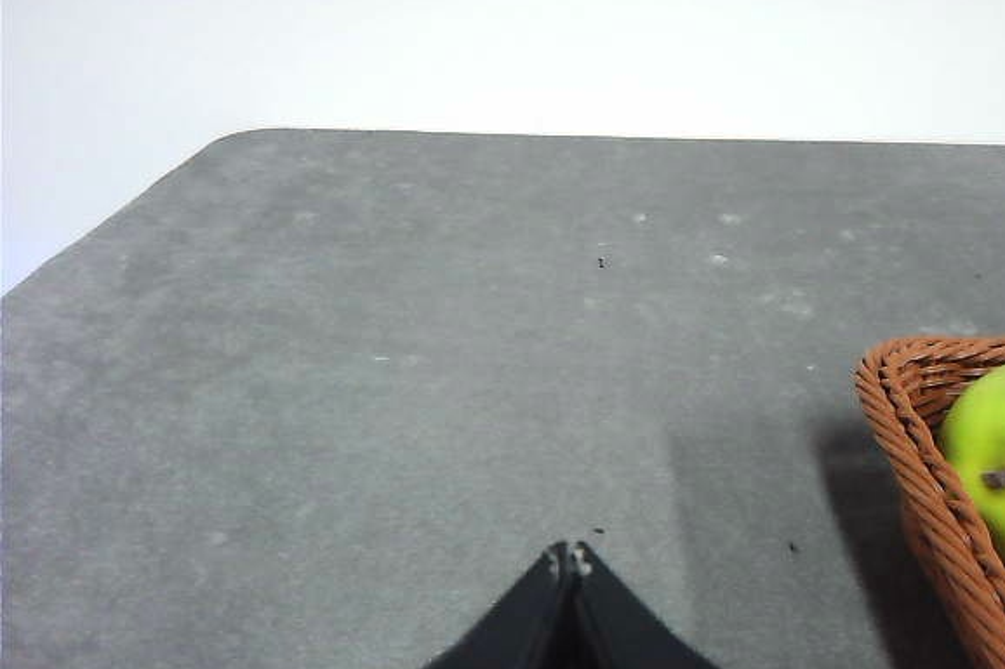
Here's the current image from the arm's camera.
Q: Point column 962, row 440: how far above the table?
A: Its height is 6.3 cm.
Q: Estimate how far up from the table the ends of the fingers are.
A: I'd estimate 11.4 cm.
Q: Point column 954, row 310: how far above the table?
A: It's 0.0 cm up.
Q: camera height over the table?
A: It's 21.2 cm up.
